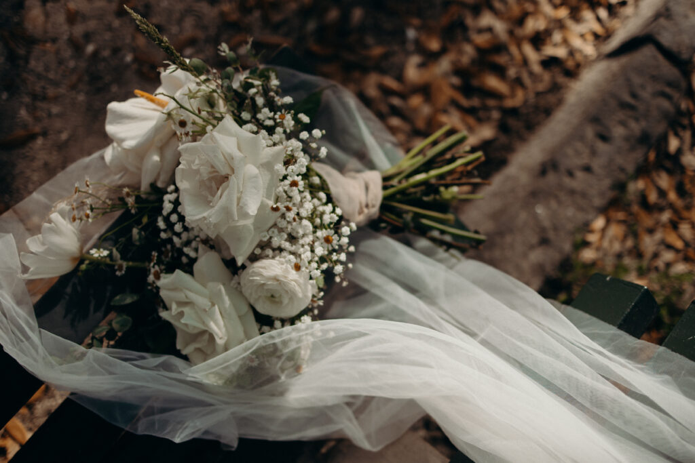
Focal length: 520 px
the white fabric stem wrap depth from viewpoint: 488 mm
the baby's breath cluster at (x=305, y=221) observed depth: 410 mm
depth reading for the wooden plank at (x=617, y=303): 445 mm
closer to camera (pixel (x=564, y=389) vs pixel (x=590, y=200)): pixel (x=564, y=389)
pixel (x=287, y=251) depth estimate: 413 mm
